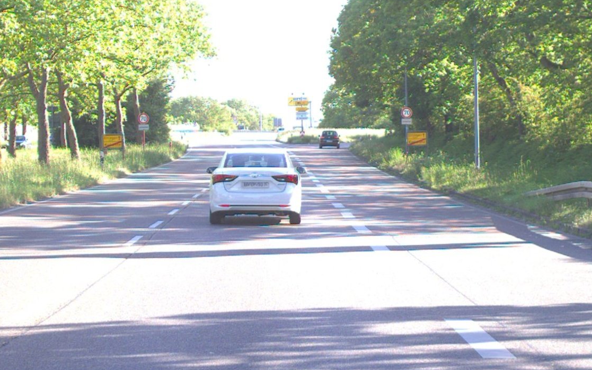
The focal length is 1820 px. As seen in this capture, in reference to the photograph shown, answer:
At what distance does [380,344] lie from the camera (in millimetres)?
14358

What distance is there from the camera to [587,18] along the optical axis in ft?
161

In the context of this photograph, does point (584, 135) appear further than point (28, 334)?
Yes

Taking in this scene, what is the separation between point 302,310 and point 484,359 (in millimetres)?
4143

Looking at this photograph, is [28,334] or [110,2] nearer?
[28,334]

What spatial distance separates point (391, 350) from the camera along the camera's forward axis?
552 inches

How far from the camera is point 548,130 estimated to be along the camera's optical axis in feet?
213

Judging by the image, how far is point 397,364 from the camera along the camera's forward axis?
515 inches

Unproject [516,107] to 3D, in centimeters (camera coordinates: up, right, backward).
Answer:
(320, 919, -7570)

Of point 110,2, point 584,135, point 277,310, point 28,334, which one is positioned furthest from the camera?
point 110,2

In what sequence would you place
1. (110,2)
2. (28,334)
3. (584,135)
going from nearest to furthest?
(28,334) → (584,135) → (110,2)

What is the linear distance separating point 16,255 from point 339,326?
34.0 feet

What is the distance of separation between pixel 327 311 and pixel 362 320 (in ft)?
3.18

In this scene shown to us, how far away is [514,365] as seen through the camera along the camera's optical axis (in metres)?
13.1

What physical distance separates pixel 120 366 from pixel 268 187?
68.6 ft

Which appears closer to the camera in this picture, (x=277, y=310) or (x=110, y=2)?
(x=277, y=310)

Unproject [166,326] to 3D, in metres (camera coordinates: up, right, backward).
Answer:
(-1.21, -1.11, -15.67)

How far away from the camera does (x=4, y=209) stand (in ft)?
132

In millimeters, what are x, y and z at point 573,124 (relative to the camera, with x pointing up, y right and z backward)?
(1955, 9034, -59229)

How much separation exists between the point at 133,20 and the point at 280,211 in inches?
1351

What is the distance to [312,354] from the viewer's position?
13659 millimetres

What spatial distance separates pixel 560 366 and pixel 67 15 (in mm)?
49092

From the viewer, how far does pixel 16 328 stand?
1528 centimetres
